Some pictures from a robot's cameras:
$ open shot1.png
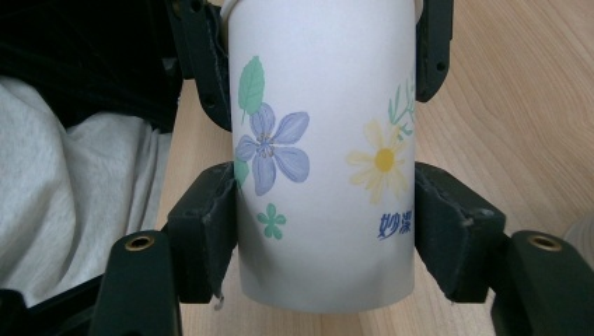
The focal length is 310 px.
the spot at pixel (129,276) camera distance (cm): 5.7
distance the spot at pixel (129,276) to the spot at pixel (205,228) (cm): 1.6
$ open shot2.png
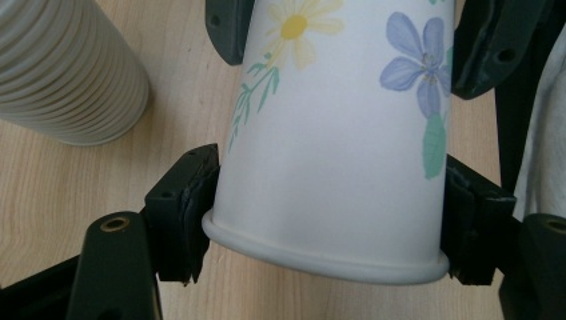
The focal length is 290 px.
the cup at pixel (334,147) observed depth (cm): 5.2
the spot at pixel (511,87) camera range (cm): 22.0
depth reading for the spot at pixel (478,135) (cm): 20.4
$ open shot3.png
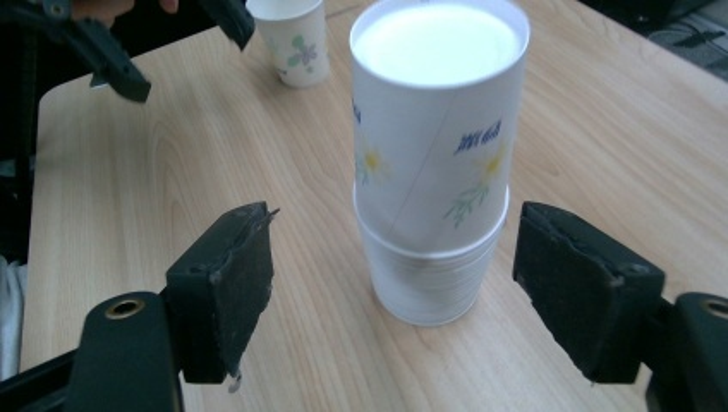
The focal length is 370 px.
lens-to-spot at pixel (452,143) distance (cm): 11.4
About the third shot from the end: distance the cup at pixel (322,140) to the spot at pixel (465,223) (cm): 3.6
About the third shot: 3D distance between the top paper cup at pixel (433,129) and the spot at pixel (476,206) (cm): 4.1
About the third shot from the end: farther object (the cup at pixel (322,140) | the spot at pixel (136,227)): spot at pixel (136,227)
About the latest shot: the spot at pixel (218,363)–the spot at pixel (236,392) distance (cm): 18.9
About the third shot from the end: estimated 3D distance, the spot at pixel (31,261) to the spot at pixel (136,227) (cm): 6.2
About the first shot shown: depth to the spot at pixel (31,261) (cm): 17.9
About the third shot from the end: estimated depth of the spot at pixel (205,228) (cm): 6.5
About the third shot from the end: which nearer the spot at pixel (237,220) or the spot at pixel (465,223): spot at pixel (465,223)
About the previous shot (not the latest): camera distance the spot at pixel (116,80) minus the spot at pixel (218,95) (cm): -4.3
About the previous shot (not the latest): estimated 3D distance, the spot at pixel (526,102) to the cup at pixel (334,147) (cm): 24.2
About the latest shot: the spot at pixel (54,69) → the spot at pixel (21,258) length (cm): 24.7
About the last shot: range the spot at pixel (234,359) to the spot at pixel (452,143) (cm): 8.3
